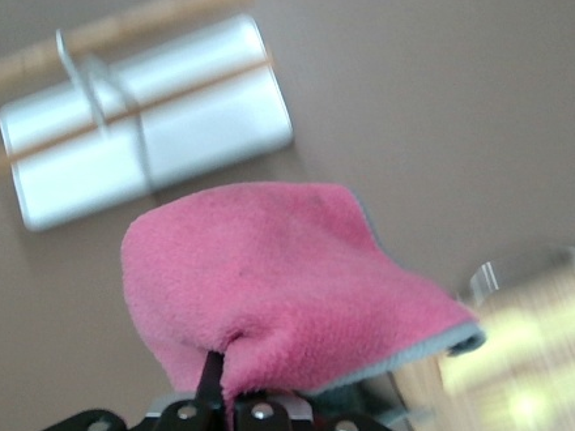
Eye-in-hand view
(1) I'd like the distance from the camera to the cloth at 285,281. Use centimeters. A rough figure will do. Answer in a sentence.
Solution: Relative to the camera, the cloth at 285,281 sits at a depth of 14 centimetres.
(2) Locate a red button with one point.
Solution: I can't answer that: there isn't a red button in the photo.
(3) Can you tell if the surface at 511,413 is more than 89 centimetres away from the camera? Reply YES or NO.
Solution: NO
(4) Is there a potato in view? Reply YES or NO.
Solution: NO
